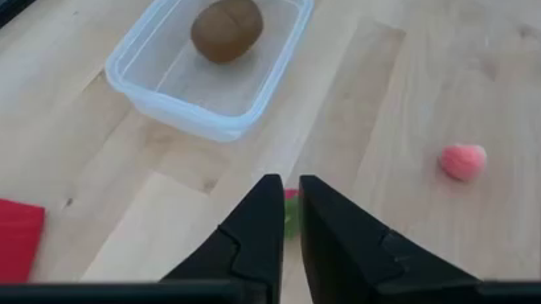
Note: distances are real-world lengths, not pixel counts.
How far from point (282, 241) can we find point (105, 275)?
9.19 inches

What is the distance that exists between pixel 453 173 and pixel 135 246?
240mm

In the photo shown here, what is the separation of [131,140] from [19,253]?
0.357 feet

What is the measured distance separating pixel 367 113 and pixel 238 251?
0.32 metres

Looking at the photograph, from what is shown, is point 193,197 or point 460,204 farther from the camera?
point 460,204

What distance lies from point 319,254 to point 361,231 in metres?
0.01

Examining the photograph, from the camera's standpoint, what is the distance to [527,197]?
13.43 inches

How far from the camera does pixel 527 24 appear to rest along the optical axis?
1.513ft

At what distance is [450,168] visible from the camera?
0.34 m

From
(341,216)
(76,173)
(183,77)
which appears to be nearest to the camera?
(341,216)

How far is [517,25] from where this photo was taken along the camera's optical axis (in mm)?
458

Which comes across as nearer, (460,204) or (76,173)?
(76,173)

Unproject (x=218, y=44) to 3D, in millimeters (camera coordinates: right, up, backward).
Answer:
(-44, 90, -353)

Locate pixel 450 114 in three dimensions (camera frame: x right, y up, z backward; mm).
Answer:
(157, 33, -379)

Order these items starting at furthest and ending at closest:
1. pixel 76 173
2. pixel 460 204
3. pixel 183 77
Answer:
pixel 183 77 > pixel 460 204 > pixel 76 173

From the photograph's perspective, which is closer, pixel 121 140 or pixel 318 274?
pixel 318 274

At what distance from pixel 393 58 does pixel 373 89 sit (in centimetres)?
4.8

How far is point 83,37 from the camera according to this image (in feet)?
1.25

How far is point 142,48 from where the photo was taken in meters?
0.33

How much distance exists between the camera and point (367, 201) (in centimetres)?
32.5

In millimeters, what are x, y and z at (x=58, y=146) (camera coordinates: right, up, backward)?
(-161, 4, -320)

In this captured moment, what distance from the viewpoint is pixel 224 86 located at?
366 millimetres

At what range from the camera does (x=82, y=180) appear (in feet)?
1.01
